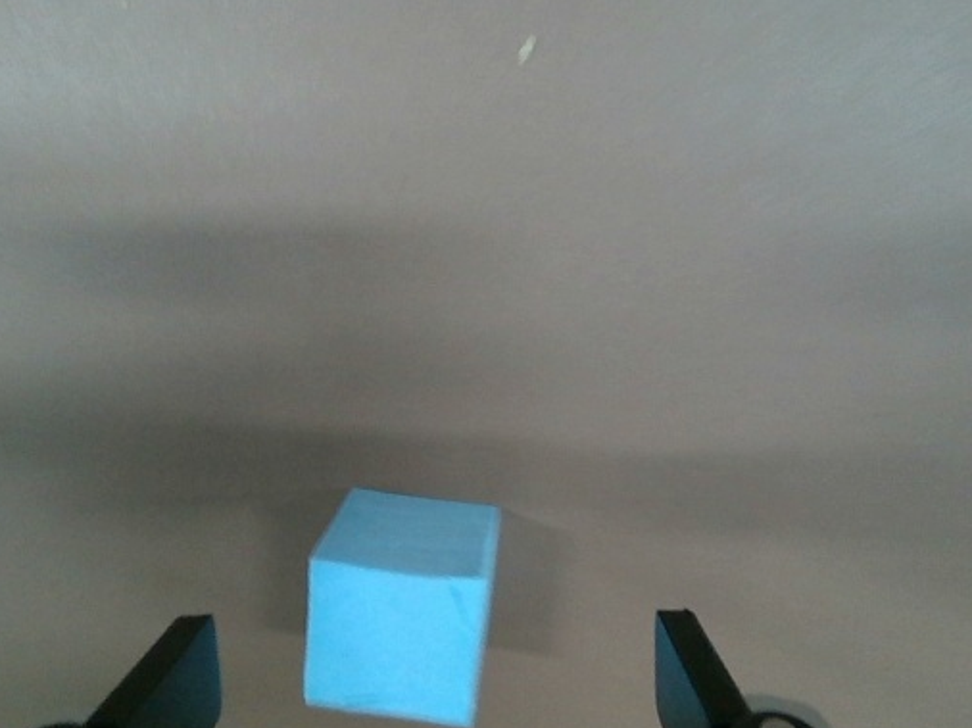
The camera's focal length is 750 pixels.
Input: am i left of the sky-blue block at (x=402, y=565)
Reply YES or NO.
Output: NO
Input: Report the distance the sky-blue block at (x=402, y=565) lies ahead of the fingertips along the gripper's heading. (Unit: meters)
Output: 0.08 m.
